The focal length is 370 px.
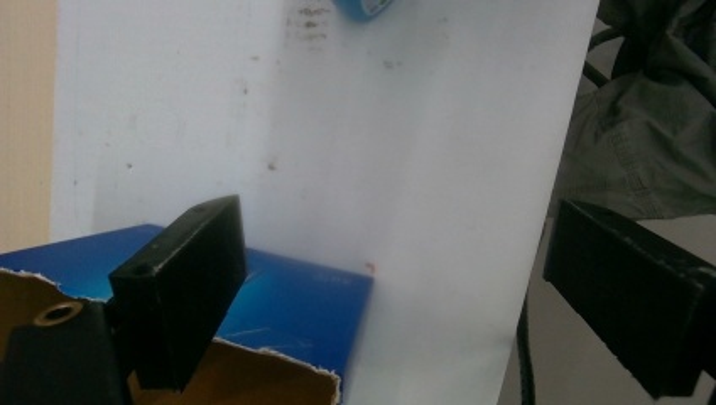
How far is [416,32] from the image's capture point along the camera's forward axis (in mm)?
317

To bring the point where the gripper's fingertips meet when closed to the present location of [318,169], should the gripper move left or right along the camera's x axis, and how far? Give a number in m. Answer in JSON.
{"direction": "left", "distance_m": 0.047}

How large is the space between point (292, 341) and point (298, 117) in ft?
0.682

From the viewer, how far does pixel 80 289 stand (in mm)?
211

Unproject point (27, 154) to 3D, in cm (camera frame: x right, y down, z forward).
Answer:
(-35.5, -5.2, 39.1)

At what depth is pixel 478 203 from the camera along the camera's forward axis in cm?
32.5

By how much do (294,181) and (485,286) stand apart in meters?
0.201

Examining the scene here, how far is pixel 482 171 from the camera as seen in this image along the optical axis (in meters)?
0.321

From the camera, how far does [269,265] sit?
0.328m

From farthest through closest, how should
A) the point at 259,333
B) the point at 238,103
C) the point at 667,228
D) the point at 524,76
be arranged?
the point at 667,228 → the point at 238,103 → the point at 524,76 → the point at 259,333

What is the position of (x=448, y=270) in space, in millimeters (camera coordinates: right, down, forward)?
(82, 62, 335)

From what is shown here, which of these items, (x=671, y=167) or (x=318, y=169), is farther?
(x=671, y=167)

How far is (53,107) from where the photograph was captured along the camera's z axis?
37.9cm

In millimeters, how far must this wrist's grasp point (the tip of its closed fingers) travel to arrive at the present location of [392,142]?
226

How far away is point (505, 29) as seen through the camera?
1.003 ft

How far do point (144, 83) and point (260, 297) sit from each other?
0.255 m

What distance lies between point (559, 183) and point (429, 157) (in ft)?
0.599

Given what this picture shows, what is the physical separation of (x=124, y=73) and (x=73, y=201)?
0.149 m

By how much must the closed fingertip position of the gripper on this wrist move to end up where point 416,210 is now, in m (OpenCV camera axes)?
(0.043, -0.001, 0.220)

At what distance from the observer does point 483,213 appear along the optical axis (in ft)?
1.067

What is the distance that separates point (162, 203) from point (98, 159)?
8.4 centimetres

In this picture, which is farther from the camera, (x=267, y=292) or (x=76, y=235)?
(x=76, y=235)

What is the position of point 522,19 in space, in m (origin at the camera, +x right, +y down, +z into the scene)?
(0.137, -0.153, 0.303)

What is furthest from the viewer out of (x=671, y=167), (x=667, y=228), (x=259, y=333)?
(x=667, y=228)

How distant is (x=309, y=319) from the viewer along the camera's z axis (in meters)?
0.238

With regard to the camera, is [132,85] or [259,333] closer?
[259,333]

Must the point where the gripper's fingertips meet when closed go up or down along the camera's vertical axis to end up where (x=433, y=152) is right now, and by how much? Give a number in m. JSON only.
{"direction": "up", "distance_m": 0.052}
